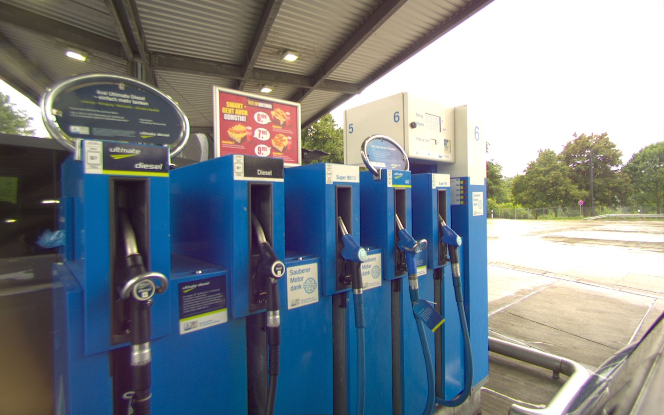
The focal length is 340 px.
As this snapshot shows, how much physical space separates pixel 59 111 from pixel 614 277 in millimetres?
17703

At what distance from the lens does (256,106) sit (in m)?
1.35

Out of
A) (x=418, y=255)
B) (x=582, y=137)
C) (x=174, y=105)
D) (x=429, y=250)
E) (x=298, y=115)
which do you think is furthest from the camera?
(x=582, y=137)

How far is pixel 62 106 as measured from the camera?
13041 millimetres

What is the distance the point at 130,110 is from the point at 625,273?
11662mm

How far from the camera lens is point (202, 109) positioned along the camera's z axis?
104 centimetres

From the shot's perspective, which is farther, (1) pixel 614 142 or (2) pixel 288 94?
(1) pixel 614 142

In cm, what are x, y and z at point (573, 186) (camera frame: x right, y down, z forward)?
(3426, -232, 4777)

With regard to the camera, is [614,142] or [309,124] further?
[614,142]

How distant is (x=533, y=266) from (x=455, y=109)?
25.6 feet

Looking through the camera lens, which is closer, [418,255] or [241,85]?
[241,85]

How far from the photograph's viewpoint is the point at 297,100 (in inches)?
65.4

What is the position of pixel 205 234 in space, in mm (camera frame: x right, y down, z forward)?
(-856, 212, 2412)

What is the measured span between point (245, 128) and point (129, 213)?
0.62 meters

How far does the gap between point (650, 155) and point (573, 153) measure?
9625mm

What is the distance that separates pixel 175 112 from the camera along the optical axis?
1061 millimetres

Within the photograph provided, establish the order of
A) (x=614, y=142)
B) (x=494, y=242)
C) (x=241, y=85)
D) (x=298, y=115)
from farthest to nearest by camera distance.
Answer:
(x=614, y=142) > (x=494, y=242) > (x=298, y=115) > (x=241, y=85)

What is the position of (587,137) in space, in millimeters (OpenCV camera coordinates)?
(37442, -9128, 49555)

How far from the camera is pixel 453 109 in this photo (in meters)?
2.08

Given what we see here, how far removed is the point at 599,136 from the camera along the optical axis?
172 ft

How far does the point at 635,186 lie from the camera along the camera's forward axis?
47145 millimetres

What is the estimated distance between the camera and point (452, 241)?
45.9 ft

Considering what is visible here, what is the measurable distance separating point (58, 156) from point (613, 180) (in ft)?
203
